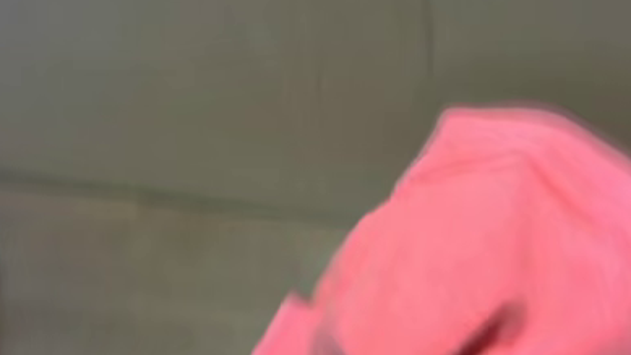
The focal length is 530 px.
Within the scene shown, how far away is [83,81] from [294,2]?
290 mm

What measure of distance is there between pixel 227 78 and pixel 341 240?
241 millimetres

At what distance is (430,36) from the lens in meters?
0.400

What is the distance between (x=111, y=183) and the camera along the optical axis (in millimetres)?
786

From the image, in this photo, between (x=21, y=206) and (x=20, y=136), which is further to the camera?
(x=21, y=206)

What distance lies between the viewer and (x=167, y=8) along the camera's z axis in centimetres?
46.3

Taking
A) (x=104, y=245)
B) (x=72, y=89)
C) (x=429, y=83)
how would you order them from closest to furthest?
(x=429, y=83) → (x=72, y=89) → (x=104, y=245)

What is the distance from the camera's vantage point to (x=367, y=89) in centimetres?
47.1

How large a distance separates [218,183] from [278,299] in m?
0.173

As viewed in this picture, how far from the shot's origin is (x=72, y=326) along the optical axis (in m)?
0.665

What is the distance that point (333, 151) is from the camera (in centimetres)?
56.0

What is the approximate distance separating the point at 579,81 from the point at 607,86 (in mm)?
21

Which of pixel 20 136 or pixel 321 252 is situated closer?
pixel 321 252

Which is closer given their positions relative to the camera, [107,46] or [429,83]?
[429,83]

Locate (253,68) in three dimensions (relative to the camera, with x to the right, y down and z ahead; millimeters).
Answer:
(-53, -97, 492)

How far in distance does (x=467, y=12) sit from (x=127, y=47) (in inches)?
12.60

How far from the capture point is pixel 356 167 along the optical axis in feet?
1.882

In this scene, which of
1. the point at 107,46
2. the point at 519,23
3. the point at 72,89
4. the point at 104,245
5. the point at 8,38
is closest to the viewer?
the point at 519,23

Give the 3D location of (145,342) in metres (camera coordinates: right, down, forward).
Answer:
(-0.195, 0.193, 0.626)

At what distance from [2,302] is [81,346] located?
14.9 centimetres

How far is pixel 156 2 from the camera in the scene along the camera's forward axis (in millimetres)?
460

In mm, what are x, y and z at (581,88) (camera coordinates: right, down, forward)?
(208, -70, 392)

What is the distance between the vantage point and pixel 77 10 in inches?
19.64
